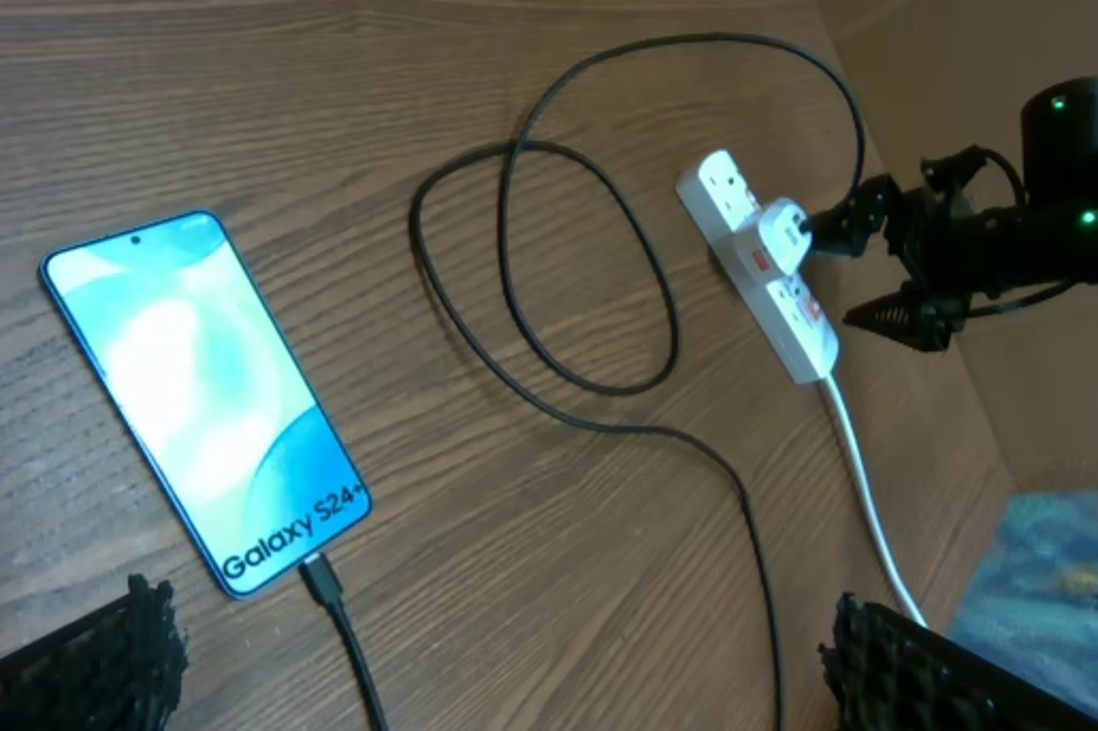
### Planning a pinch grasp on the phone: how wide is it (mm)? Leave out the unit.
74

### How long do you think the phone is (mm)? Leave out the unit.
156

